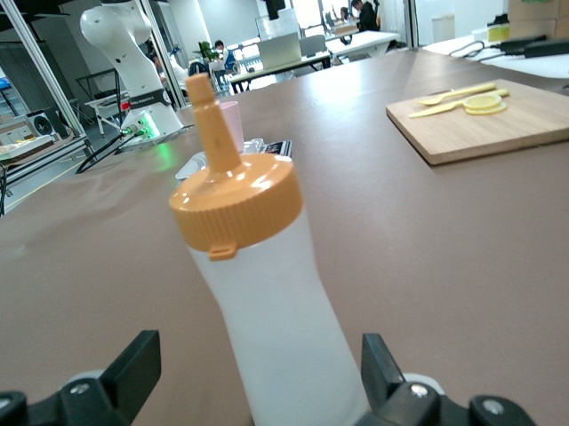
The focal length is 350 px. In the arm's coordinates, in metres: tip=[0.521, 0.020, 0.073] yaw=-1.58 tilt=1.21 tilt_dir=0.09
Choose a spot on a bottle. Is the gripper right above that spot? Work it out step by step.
Bottle: at (240, 212)
Spot straight below the gripper: (264, 339)
Error right in the picture ~ 0.014 m, ignoring height (the point only appears left of the landing spot because of the viewpoint)
Error up in the picture ~ -0.013 m, ignoring height (the point only appears above the landing spot because of the viewpoint)
Picture right, in the arm's axes = (cos(yaw), sin(yaw)) = (cos(-1.58), sin(-1.58)) = (-0.009, -1.000)
Picture up, in the arm's axes = (-sin(yaw), cos(yaw)) = (1.000, -0.009)
Move = error right * picture right + error up * picture up = 0.014 * (-0.009, -1.000) + (-0.013) * (1.000, -0.009) = (-0.013, -0.014) m
New position = tip + move = (0.521, 0.020) + (-0.013, -0.014) = (0.508, 0.006) m
Length of the move = sqrt((-0.013)**2 + (-0.014)**2) = 0.019 m
Lined up (within 0.02 m)? 0.019 < 0.02, so yes
